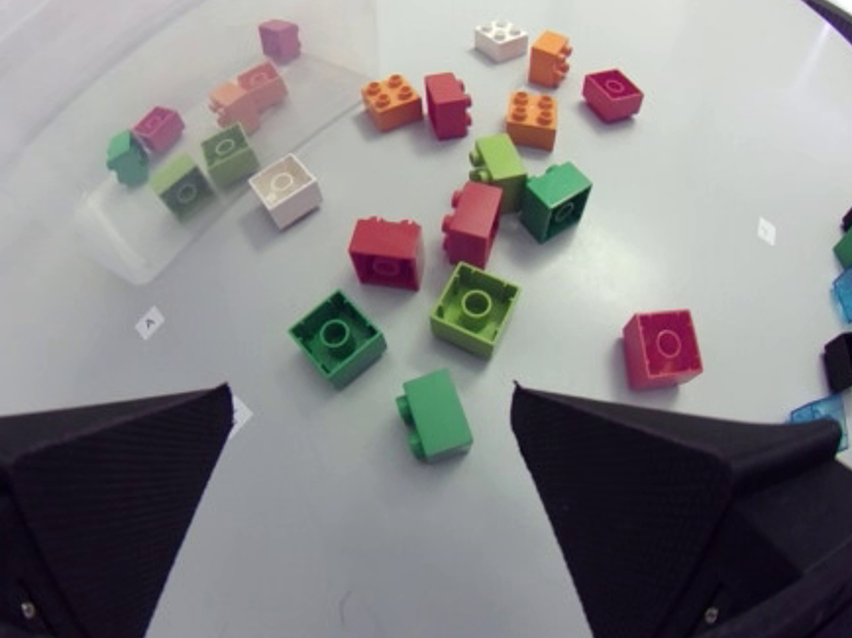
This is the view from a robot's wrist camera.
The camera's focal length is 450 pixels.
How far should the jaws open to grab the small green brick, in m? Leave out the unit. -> 0.023
